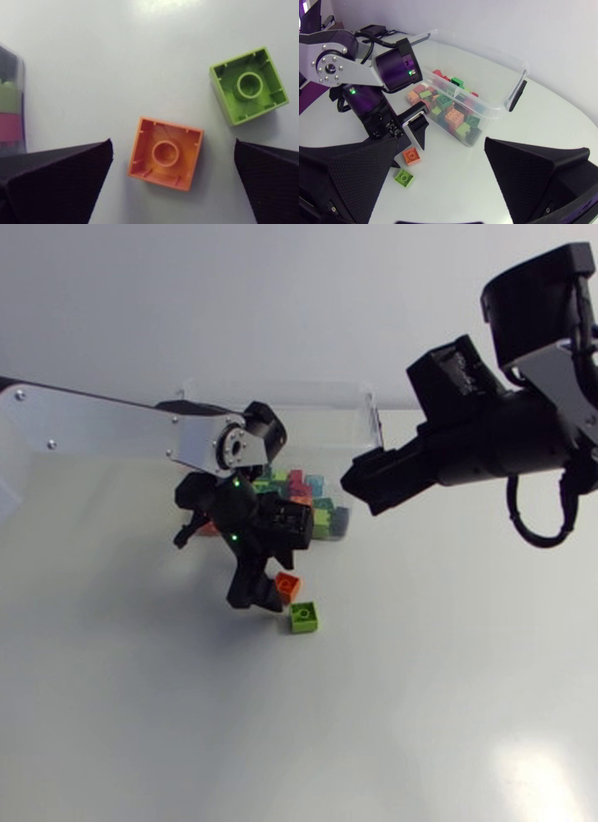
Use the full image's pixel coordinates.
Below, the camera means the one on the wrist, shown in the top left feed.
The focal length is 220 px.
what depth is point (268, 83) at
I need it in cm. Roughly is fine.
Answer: around 11 centimeters
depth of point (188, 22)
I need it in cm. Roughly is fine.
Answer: around 13 centimeters
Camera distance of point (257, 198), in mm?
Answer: around 81 millimeters
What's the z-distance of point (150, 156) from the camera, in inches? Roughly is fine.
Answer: around 5 inches
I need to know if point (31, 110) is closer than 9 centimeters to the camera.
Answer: no
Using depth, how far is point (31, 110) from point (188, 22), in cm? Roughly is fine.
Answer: around 13 centimeters
